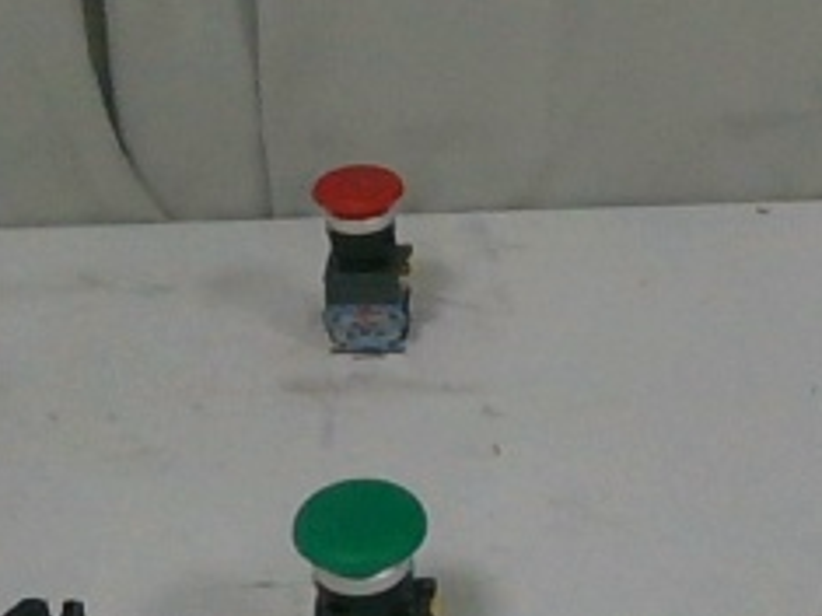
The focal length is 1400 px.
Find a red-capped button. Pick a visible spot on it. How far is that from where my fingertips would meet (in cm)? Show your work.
Where the fingertips would meet: at (577, 605), depth ≈ 10.0 cm
Red-capped button: at (351, 190), depth ≈ 58.6 cm
Ahead = object depth − fingertip depth = 58.6 − 10.0 = 48.6 cm
Right of the fingertips ≈ -5.7 cm
Down from the fingertips ≈ -6.5 cm
Distance = √(ahead² + right² + down²) = √(48.6² + (-5.7)² + (-6.5)²) = 49.4 cm
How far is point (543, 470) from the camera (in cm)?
54.2
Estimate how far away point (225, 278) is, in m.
0.673
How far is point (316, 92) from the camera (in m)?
0.669
